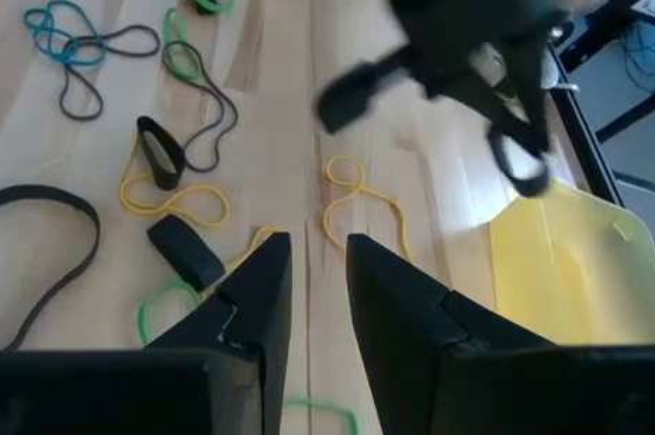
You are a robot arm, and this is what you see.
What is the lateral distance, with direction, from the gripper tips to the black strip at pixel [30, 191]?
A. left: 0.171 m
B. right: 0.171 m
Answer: A. left: 0.171 m
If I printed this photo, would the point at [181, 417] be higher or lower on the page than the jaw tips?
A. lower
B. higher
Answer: A. lower
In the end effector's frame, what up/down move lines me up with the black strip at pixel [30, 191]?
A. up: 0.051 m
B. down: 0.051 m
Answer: B. down: 0.051 m
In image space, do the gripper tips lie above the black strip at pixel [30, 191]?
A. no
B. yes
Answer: A. no
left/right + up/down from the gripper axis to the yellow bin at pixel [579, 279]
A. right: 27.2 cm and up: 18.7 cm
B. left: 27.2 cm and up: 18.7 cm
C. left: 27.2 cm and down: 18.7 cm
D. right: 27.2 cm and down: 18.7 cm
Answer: D. right: 27.2 cm and down: 18.7 cm
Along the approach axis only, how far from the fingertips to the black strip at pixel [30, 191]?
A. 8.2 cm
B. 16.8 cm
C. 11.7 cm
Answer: B. 16.8 cm
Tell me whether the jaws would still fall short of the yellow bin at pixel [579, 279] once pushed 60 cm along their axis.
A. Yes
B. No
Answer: B. No
